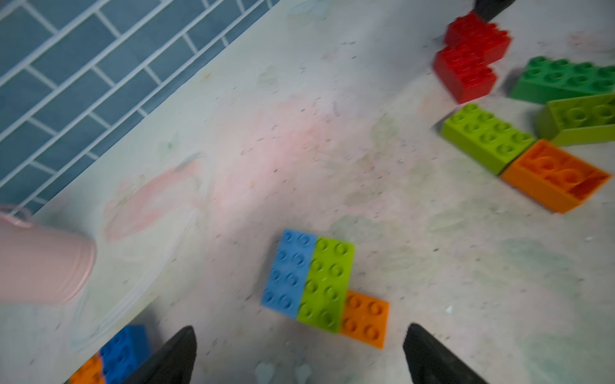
**Question:** If this photo were flipped horizontally, would the pink cup appear on the left or right side of the gripper?
**Answer:** right

**Question:** Would moving the gripper leftward in the image take it from the lime brick @ (323, 300) toward the pink cup?
**Answer:** yes

**Question:** Would pushing the finished block @ (481, 135) to the right, as seen from the camera, move it toward the orange brick @ (366, 311)?
**Answer:** no

**Question:** Would the camera flash's light be stronger by the time it reached the orange brick @ (366, 311) than at the pink cup?
**Answer:** yes

**Question:** Stretching a string straight from the camera to each, which of the pink cup or the lime brick @ (323, 300) needs less string?
**Answer:** the lime brick

**Question:** Which of the finished block @ (481, 135) or the orange brick @ (366, 311) would a right-to-left scan of the image pass over first?
**Answer:** the finished block

